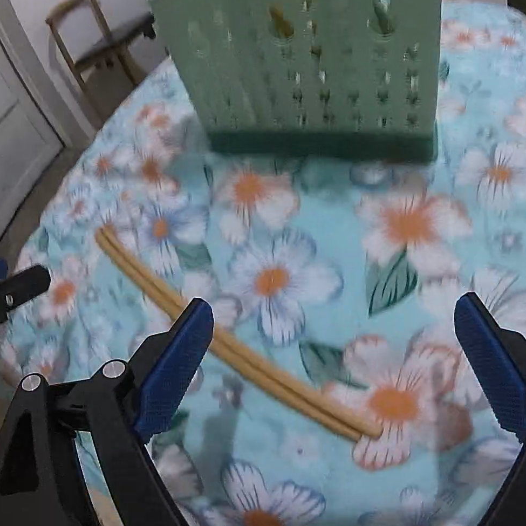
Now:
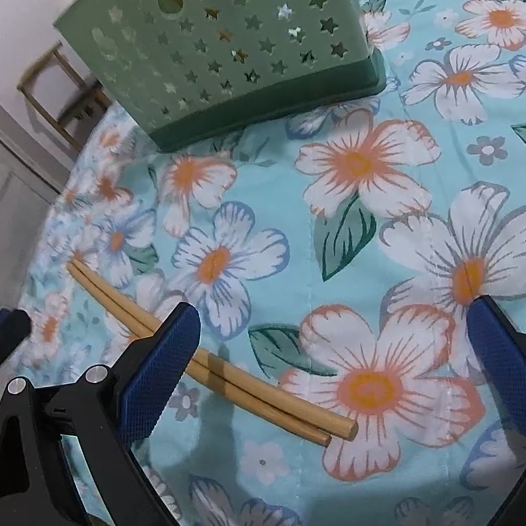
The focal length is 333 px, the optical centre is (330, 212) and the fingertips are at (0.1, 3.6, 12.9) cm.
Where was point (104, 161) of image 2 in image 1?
[152, 142]
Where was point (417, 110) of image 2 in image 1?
[462, 191]
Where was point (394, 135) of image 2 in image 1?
[440, 208]
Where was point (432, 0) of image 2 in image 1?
[488, 85]
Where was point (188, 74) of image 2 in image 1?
[270, 95]
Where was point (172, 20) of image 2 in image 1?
[275, 44]
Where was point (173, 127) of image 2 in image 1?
[236, 134]
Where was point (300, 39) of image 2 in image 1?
[384, 102]
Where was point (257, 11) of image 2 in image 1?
[357, 66]
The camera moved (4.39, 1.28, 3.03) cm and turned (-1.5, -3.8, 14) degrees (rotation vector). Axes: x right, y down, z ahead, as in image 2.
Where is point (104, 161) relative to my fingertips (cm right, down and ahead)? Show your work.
Match in image 1: (152, 142)
Lens distortion: too large to triangulate
Depth by eye ≈ 23.9 cm
Right of the camera ≈ -19.7 cm
Down from the camera ≈ -4.5 cm
Offset = (right, down, depth) - fingertips = (-19.7, -4.5, 23.9) - (0.1, 3.6, 12.9) = (-19.8, -8.1, 11.0) cm
Between the fingers? no
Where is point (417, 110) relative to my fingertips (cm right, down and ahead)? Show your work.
Match in image 1: (462, 191)
Lens distortion: small
Without the rotation = (462, 191) rotated by (1.5, 3.8, -14) degrees = (478, 147)
Parallax in x = 478 - 417 = 61 px
Pixels from centre = 478 - 330 = 148 px
Depth = (focal length * move right - pixels from centre * move ahead) / parallax = (333 * 4.39 - 148 * 3.03) / 61 = (1461.87 - 448.44) / 61 = 1013.43 / 61 = 16.6 cm
Right of the camera ≈ 4.6 cm
Down from the camera ≈ -5.4 cm
Offset = (right, down, depth) - fingertips = (4.6, -5.4, 16.6) - (0.1, 3.6, 12.9) = (4.5, -9.0, 3.7) cm
Between the fingers? no
